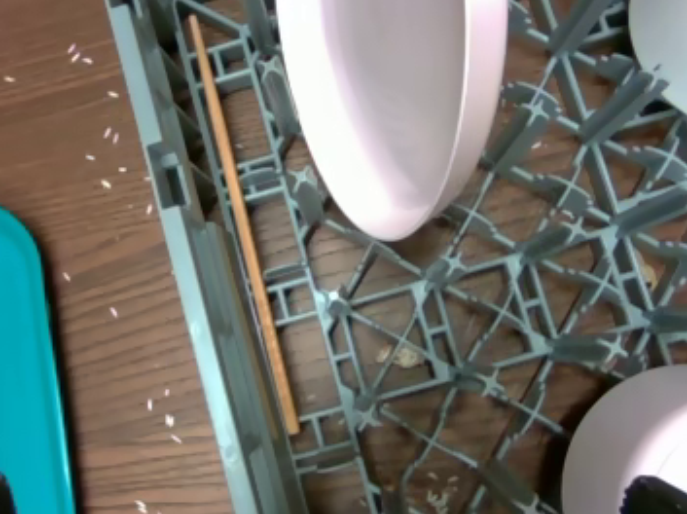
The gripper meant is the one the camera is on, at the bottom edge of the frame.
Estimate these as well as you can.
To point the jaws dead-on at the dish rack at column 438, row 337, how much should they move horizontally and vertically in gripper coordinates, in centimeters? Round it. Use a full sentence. It's 6 cm to the right and 10 cm down in the gripper's frame.
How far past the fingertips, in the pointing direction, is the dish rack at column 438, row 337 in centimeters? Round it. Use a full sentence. The dish rack at column 438, row 337 lies ahead of the gripper tips, along the gripper axis, by 22 cm.
